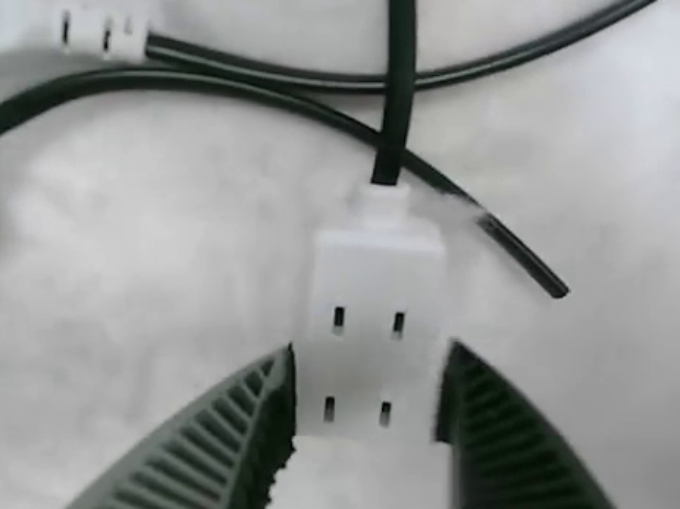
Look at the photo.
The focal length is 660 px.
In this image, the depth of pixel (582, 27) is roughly 4.9 inches.
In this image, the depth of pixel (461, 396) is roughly 4.5 inches.
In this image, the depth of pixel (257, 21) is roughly 5.0 inches.
